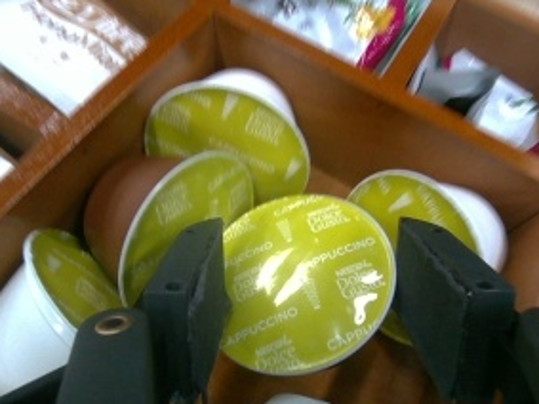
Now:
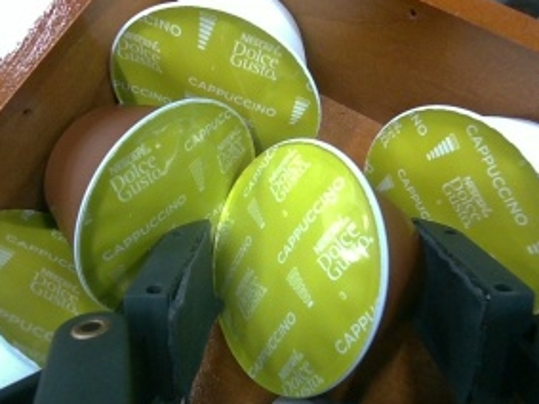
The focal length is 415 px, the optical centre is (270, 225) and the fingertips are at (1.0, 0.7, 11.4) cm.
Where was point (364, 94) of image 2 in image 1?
[339, 162]
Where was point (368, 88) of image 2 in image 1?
[342, 158]
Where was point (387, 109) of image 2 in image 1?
[357, 174]
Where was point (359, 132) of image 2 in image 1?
[333, 191]
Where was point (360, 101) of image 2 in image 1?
[336, 167]
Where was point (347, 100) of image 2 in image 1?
[325, 166]
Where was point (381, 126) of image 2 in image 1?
[353, 186]
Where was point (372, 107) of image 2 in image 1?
[345, 172]
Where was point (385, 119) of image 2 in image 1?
[356, 181]
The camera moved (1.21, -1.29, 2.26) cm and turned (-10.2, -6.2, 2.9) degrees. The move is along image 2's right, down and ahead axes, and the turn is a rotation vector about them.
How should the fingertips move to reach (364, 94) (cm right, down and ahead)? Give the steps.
Same point in image 1: (339, 162)
Lens distortion: small
With the camera's turn undone = (339, 162) rotated by (10.2, 6.2, -2.9) degrees = (385, 76)
Shift in x = 385 - 364 = 21 px
Pixels from centre = 385 - 270 = 115 px
Depth = (focal length * move right - pixels from centre * move ahead) / shift = (415 * 1.21 - 115 * 2.26) / 21 = (502.15 - 259.9) / 21 = 242.25 / 21 = 11.5 cm
Right of the camera = (x - centre x) * depth / focal length = (364 - 270) * 11.5 / 415 = 2.6 cm
Down from the camera = (y - centre y) * depth / focal length = (94 - 225) * 11.5 / 415 = -3.6 cm
Offset = (right, down, depth) - fingertips = (2.6, -3.6, 11.5) - (1.0, 0.7, 11.4) = (1.6, -4.3, 0.1) cm
Would closing now pinch that exact spot? no
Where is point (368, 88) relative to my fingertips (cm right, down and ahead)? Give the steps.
Same point in image 1: (342, 158)
Lens distortion: small
With the camera's turn undone = (342, 158) rotated by (10.2, 6.2, -2.9) degrees = (388, 71)
Shift in x = 388 - 368 = 20 px
Pixels from centre = 388 - 270 = 118 px
Depth = (focal length * move right - pixels from centre * move ahead) / shift = (415 * 1.21 - 118 * 2.26) / 20 = (502.15 - 266.68) / 20 = 235.47 / 20 = 11.8 cm
Right of the camera = (x - centre x) * depth / focal length = (368 - 270) * 11.8 / 415 = 2.8 cm
Down from the camera = (y - centre y) * depth / focal length = (88 - 225) * 11.8 / 415 = -3.9 cm
Offset = (right, down, depth) - fingertips = (2.8, -3.9, 11.8) - (1.0, 0.7, 11.4) = (1.8, -4.6, 0.4) cm
Would closing now pinch that exact spot? no
